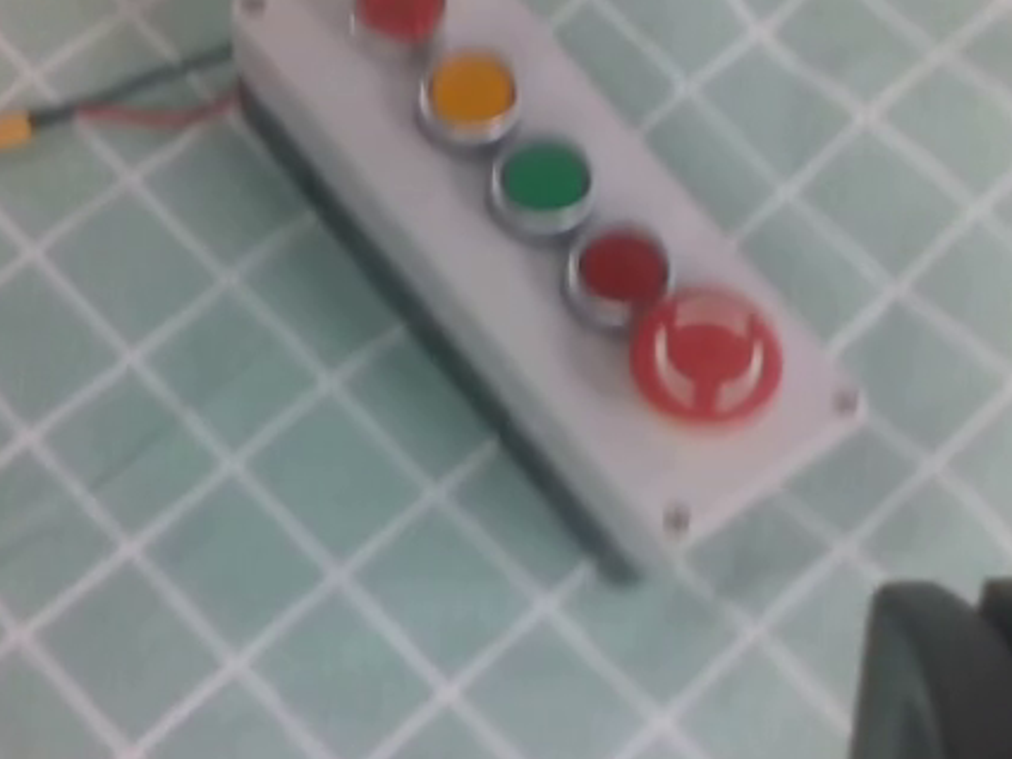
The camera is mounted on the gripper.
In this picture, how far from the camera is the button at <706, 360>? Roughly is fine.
14 inches, roughly.

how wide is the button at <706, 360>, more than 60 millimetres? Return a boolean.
False

